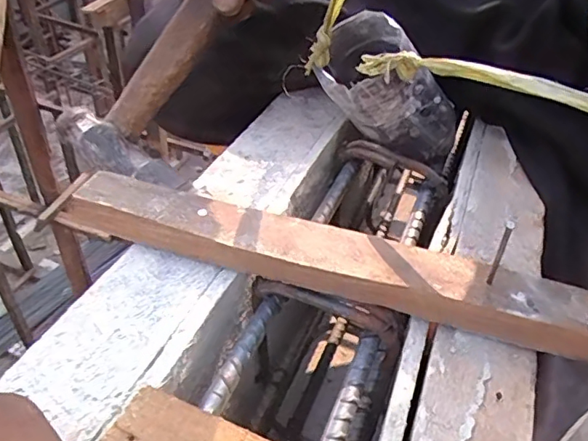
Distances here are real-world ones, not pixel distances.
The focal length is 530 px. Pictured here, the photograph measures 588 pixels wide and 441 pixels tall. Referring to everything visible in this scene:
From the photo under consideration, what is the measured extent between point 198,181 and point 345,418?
17.9 cm

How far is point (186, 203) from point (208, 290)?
5.4 centimetres

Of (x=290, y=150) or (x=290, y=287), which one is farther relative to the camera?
(x=290, y=150)

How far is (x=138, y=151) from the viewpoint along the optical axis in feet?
1.121

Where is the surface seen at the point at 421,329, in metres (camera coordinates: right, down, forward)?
(0.066, 0.056, 0.274)

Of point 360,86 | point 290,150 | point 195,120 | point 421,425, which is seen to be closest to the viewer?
point 421,425

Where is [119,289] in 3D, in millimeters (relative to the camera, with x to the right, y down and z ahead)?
(-92, 36, 281)

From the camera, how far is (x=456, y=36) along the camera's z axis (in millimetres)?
397

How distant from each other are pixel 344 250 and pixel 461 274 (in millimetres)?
62

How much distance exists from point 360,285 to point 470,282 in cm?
5.6

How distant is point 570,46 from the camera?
37.1 cm

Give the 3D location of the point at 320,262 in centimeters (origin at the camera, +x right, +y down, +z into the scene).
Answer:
(1.4, 2.2, 27.7)

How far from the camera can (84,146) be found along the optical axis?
0.338 metres

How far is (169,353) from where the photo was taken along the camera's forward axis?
0.833 ft

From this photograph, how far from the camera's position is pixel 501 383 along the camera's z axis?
253 millimetres

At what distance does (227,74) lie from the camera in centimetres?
42.5

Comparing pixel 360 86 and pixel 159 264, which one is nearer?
pixel 159 264

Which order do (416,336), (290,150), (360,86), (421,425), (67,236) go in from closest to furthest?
1. (421,425)
2. (416,336)
3. (360,86)
4. (290,150)
5. (67,236)

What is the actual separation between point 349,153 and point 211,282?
0.169 meters

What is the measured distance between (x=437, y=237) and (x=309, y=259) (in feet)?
0.318

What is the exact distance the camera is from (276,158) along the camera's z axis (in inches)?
14.98

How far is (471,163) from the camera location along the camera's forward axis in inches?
15.30

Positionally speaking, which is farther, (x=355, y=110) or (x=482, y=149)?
(x=482, y=149)
